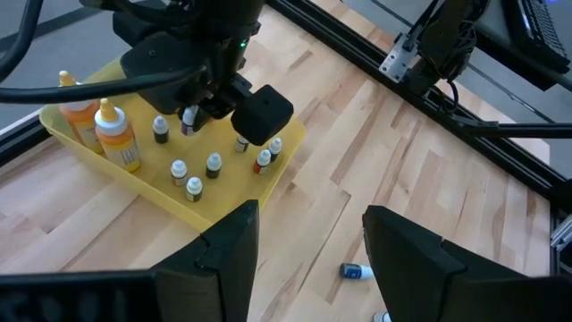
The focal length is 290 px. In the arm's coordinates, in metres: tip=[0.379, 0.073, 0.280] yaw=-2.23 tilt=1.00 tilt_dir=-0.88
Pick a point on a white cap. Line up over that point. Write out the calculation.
White cap: at (215, 160)
Going straight down, the gripper lands at: (219, 314)
Offset right in the picture ≈ -0.034 m
Offset up in the picture ≈ 0.162 m
Picture right, in the arm's axes = (cos(yaw), sin(yaw)) = (cos(-2.23), sin(-2.23)) = (-0.612, -0.790)
Picture up, in the arm's axes = (-sin(yaw), cos(yaw)) = (0.790, -0.612)
Move = offset right × picture right + offset up × picture up = -0.034 × (-0.612, -0.790) + 0.162 × (0.790, -0.612) = (0.149, -0.072) m
New position = tip + move = (0.379, 0.073) + (0.149, -0.072) = (0.528, 0.001) m
Distance to move = √(0.149² + (-0.072)²) = 0.165 m
Lined up already (within 0.02 m)? 0.165 ≥ 0.02, so no
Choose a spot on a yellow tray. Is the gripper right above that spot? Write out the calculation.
Yellow tray: at (239, 186)
Going straight down, the gripper lands at: (219, 314)
Offset right in the picture ≈ 0.005 m
Offset up in the picture ≈ 0.157 m
Picture right, in the arm's axes = (cos(yaw), sin(yaw)) = (cos(-2.23), sin(-2.23)) = (-0.612, -0.790)
Picture up, in the arm's axes = (-sin(yaw), cos(yaw)) = (0.790, -0.612)
Move = offset right × picture right + offset up × picture up = 0.005 × (-0.612, -0.790) + 0.157 × (0.790, -0.612) = (0.121, -0.100) m
New position = tip + move = (0.379, 0.073) + (0.121, -0.100) = (0.500, -0.027) m
Distance to move = √(0.121² + (-0.100)²) = 0.157 m
Lined up (within 0.02 m)? 0.157 ≥ 0.02, so no
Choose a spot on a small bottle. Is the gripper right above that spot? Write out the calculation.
Small bottle: at (113, 129)
Going straight down, the gripper lands at: (219, 314)
Offset right in the picture ≈ -0.138 m
Offset up in the picture ≈ 0.145 m
Picture right, in the arm's axes = (cos(yaw), sin(yaw)) = (cos(-2.23), sin(-2.23)) = (-0.612, -0.790)
Picture up, in the arm's axes = (-sin(yaw), cos(yaw)) = (0.790, -0.612)
Move = offset right × picture right + offset up × picture up = -0.138 × (-0.612, -0.790) + 0.145 × (0.790, -0.612) = (0.199, 0.020) m
New position = tip + move = (0.379, 0.073) + (0.199, 0.020) = (0.578, 0.093) m
Distance to move = √(0.199² + 0.020²) = 0.200 m
Lined up (within 0.02 m)? 0.200 ≥ 0.02, so no
